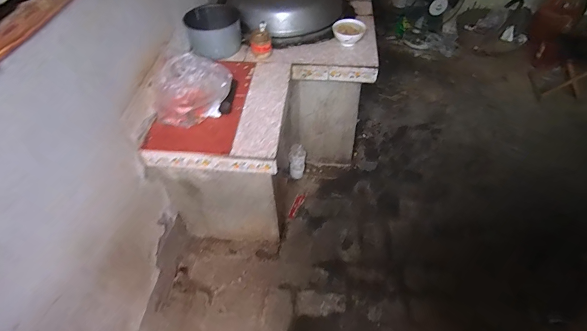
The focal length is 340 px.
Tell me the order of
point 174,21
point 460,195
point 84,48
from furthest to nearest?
point 460,195
point 174,21
point 84,48

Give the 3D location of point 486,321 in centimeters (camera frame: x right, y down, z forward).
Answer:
(69.3, 55.9, 121.1)

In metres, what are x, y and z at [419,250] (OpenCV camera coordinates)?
(0.518, 0.349, 1.382)

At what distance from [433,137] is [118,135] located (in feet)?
4.83

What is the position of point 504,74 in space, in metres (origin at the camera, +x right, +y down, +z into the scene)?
(1.215, -0.522, 1.940)

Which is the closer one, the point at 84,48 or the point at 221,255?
the point at 84,48

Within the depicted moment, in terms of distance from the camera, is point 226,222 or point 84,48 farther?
point 226,222

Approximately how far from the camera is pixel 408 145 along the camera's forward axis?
173.6 cm

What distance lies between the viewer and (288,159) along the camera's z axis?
1605mm

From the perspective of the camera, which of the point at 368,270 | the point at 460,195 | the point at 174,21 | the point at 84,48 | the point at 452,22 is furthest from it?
the point at 452,22

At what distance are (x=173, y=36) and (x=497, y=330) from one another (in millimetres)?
1520

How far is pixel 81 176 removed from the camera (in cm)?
74.2

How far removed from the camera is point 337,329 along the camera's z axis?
122.3 cm

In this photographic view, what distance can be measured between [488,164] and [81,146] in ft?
5.33

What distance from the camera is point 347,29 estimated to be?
130.2 cm

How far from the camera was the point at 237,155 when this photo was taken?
0.99 m

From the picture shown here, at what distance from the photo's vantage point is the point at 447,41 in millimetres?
2128

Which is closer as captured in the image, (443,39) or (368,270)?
(368,270)

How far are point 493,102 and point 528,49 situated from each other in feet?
1.42

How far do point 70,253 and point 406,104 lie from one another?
1.73 meters

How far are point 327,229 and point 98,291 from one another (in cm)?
87.7

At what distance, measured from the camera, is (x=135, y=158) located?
98.0cm

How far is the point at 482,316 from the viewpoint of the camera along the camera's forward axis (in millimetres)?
1221
